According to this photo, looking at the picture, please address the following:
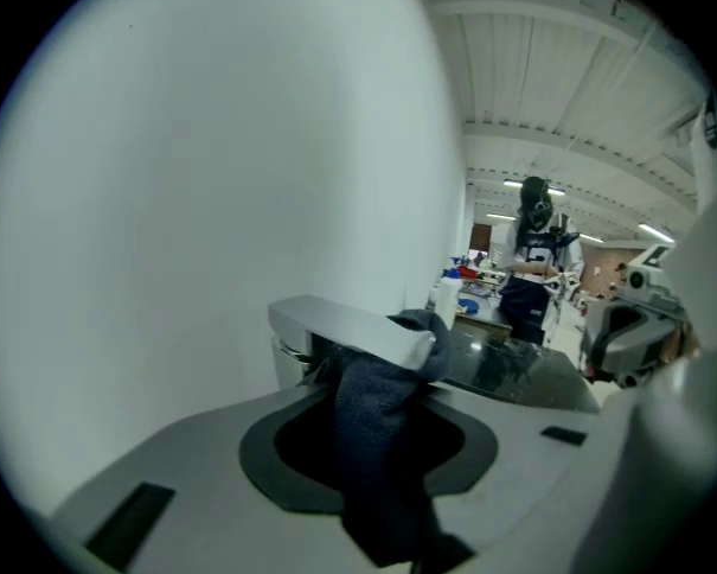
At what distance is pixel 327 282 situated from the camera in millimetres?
236

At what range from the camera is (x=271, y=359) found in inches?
6.90

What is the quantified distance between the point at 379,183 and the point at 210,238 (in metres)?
0.289

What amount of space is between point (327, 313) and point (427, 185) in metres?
0.690

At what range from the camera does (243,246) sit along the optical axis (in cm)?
13.2

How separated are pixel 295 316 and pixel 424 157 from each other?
68.7 centimetres

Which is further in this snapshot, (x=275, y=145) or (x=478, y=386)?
(x=478, y=386)

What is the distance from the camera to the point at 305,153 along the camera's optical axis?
0.159 meters

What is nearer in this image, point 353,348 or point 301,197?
point 353,348

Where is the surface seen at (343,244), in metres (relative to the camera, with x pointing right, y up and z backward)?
(-0.022, 0.060, -0.249)

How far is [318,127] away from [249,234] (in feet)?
0.475

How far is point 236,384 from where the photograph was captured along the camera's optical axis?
5.54 inches

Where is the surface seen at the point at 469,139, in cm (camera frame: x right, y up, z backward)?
(188.4, 255.3, -224.6)

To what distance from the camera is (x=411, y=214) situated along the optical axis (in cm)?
49.6

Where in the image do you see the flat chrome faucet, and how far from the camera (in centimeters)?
[339,325], 11.0 centimeters

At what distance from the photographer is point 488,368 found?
30.4cm

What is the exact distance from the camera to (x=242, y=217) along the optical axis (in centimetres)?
12.6

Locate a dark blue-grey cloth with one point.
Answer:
[379, 451]

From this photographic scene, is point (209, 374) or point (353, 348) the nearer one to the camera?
point (353, 348)
